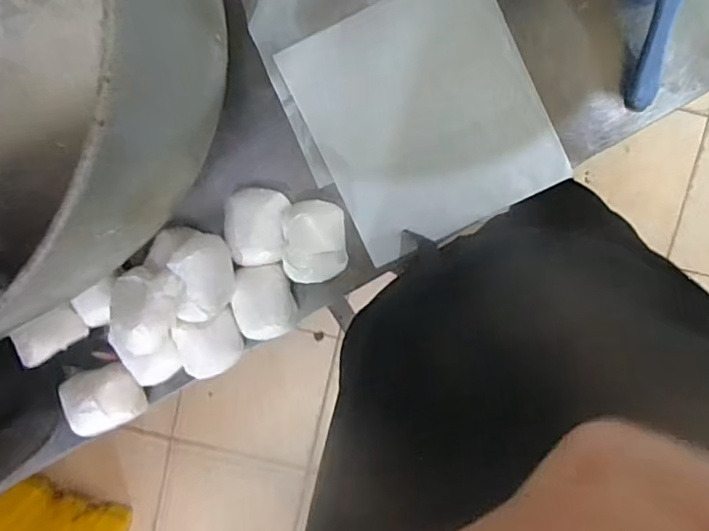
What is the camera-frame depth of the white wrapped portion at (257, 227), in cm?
63.0
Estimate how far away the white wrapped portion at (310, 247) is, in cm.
62.3
